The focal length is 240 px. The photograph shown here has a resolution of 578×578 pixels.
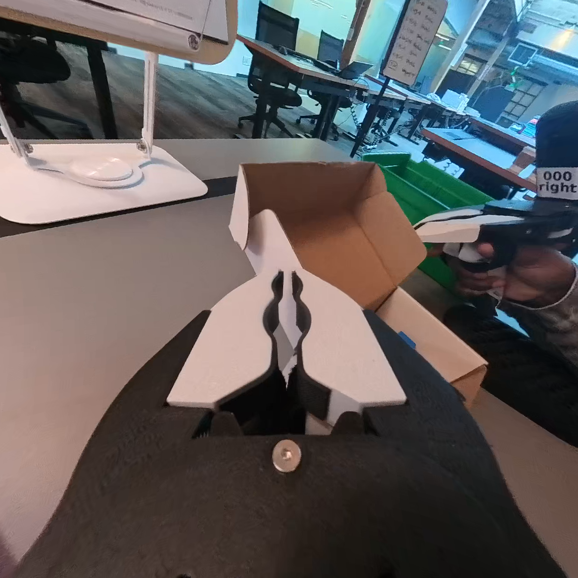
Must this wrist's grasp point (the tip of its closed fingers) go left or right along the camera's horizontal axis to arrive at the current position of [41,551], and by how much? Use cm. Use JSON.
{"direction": "left", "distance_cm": 4.1}

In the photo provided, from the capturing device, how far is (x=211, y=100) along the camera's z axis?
3.175 meters

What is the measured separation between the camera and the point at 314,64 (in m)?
2.323

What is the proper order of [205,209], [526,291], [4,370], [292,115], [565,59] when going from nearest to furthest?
[4,370] < [526,291] < [205,209] < [292,115] < [565,59]

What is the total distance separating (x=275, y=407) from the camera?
19.1cm

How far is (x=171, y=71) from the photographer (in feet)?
11.567

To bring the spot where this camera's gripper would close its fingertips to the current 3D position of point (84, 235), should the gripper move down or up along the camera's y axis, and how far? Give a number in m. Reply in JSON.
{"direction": "up", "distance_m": 0.046}

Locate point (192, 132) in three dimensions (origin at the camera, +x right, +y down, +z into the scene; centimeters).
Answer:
(-92.7, -150.1, 232.3)

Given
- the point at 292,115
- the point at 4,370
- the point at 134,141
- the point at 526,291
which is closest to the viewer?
the point at 4,370

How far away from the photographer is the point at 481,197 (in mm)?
470

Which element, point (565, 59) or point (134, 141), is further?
point (565, 59)

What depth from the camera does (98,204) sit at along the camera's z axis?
28.0 centimetres

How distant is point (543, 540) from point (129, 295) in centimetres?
39.0

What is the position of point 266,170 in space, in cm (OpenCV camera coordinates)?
(-1.5, -8.1, 16.6)

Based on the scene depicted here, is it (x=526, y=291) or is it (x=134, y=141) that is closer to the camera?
(x=526, y=291)

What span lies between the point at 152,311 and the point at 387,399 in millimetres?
213

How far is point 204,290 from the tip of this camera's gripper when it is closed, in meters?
0.137

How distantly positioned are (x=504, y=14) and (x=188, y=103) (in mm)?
6507

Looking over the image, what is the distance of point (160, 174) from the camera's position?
0.361 metres

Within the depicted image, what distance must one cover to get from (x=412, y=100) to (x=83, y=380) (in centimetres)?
460.5

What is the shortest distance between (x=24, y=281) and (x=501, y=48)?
803.8 cm

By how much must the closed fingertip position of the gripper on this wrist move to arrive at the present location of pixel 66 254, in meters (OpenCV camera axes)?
(-0.209, -0.023, 0.086)

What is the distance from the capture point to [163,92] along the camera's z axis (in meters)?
2.835

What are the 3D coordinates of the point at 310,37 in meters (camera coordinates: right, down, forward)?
(0.390, -4.561, 4.398)

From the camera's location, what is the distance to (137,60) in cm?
340.8

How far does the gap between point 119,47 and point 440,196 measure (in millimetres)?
4811

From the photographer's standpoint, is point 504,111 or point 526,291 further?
point 504,111
